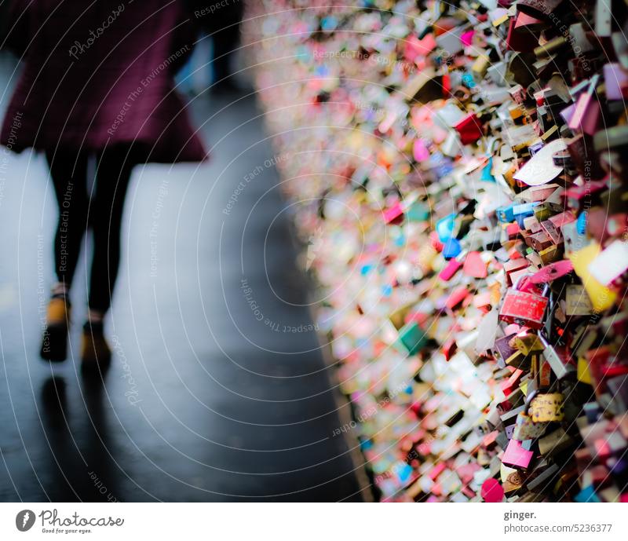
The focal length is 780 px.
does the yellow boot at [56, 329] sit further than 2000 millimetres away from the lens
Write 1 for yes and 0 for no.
1
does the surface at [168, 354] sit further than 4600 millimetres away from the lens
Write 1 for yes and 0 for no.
0
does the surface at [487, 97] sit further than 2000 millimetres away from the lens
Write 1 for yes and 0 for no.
1
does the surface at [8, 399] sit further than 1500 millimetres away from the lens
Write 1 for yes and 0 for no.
1
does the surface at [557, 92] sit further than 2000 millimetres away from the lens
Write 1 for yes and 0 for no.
1
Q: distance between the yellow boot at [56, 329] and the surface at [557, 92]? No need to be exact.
177 centimetres
